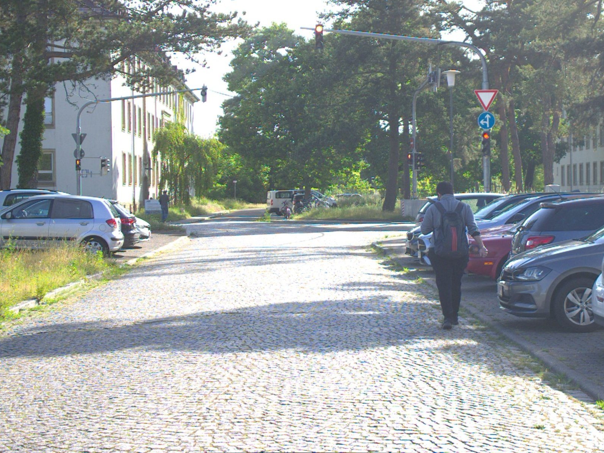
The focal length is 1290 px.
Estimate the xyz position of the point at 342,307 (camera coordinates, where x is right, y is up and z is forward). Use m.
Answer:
(0.54, -1.09, 17.45)

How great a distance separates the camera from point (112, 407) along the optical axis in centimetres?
909

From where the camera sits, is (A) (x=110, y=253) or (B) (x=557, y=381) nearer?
(B) (x=557, y=381)

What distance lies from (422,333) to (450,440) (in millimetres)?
6095

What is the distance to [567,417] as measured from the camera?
9.19m

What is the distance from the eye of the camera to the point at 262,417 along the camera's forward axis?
28.6ft

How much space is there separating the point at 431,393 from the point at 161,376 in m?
2.31

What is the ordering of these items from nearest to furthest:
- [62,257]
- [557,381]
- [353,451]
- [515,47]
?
1. [353,451]
2. [557,381]
3. [62,257]
4. [515,47]

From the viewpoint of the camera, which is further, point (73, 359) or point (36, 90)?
point (36, 90)

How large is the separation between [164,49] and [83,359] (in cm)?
4011

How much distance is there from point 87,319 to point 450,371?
248 inches

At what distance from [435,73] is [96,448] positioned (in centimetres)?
5998

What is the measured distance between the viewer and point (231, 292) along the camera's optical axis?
63.6 ft

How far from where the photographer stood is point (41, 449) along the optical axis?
769cm

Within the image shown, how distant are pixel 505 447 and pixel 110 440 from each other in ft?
7.88

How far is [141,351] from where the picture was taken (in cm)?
1255

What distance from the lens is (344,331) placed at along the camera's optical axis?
1423 cm

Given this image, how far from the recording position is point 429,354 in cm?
1242

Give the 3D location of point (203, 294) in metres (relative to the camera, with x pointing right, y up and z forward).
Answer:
(-1.48, -1.01, 19.44)

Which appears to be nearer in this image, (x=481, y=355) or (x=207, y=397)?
(x=207, y=397)

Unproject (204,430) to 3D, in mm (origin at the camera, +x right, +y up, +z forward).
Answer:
(-629, -1311, 8371)

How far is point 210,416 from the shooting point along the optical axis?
8.82 m

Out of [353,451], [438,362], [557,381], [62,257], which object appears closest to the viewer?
[353,451]
